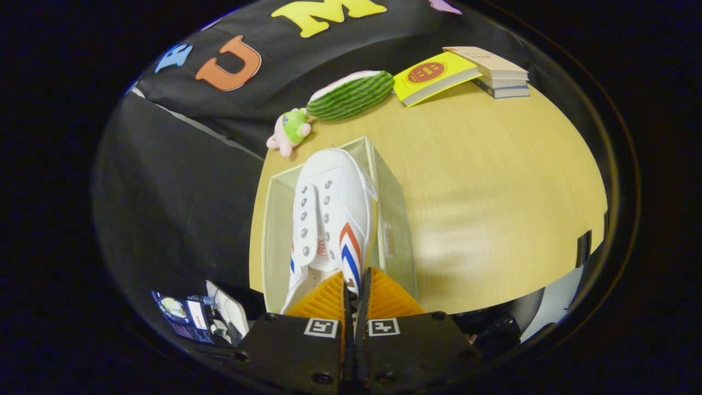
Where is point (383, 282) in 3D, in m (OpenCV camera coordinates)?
(0.020, 0.069, 0.114)

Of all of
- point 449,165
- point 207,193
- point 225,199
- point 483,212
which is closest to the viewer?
point 483,212

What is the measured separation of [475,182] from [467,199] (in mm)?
46

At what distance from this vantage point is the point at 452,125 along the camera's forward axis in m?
0.345

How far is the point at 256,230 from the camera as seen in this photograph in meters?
0.542

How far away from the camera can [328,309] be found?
83mm

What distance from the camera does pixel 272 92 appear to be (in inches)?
21.62

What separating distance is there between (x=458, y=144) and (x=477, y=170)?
0.281 feet

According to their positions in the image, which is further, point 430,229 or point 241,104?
point 241,104

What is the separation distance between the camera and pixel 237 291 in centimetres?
70.3

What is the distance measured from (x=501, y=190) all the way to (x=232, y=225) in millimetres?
1155

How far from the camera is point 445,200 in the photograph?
0.303m

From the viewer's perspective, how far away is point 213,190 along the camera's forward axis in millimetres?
712

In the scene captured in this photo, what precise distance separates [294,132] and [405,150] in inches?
14.64

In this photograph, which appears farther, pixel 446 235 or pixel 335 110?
pixel 335 110

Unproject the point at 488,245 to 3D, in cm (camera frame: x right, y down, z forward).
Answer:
(23.1, 9.2, 23.3)

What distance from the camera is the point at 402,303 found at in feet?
0.279
